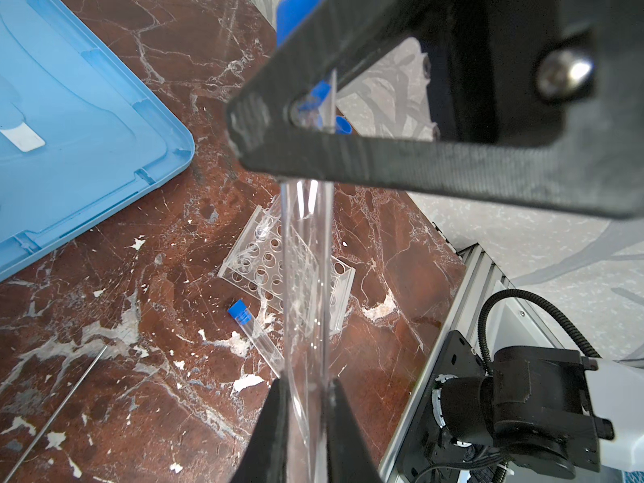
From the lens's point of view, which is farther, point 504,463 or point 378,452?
point 504,463

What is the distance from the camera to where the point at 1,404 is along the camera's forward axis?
16.7 cm

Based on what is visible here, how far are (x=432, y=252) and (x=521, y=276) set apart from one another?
0.699ft

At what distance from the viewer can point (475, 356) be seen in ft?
1.323

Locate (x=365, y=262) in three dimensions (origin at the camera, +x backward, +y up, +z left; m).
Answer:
(-0.384, -0.027, -0.059)

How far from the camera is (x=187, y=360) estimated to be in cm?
23.0

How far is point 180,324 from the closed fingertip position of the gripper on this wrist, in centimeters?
19.0

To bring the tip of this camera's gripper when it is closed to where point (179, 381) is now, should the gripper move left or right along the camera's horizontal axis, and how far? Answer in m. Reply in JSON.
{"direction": "left", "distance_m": 0.114}

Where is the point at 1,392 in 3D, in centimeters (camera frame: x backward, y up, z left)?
(-16.9, -9.4, 21.3)

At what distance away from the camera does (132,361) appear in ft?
0.689

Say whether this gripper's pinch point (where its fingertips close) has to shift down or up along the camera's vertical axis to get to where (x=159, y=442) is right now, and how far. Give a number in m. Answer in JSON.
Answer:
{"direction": "down", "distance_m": 0.092}

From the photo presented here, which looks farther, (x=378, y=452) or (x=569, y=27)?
(x=378, y=452)

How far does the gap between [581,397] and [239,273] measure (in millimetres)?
309

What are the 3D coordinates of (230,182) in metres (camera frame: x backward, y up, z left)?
(-0.325, 0.067, 0.112)

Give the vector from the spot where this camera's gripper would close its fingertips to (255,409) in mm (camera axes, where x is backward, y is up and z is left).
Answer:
(-148, -91, 54)

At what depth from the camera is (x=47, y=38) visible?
0.271 m

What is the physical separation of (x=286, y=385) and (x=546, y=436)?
9.94 inches

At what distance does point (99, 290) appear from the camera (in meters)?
0.217

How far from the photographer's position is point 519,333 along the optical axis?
1.624 ft

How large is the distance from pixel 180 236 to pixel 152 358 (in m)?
0.108

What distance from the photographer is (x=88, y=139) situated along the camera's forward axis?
0.832 feet

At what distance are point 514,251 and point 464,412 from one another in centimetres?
34.3

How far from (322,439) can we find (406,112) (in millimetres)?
546

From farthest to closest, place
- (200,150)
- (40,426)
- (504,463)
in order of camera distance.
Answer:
1. (504,463)
2. (200,150)
3. (40,426)

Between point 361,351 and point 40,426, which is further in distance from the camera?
point 361,351

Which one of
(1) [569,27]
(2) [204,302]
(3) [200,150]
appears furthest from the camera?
(3) [200,150]

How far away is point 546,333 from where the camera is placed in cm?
54.2
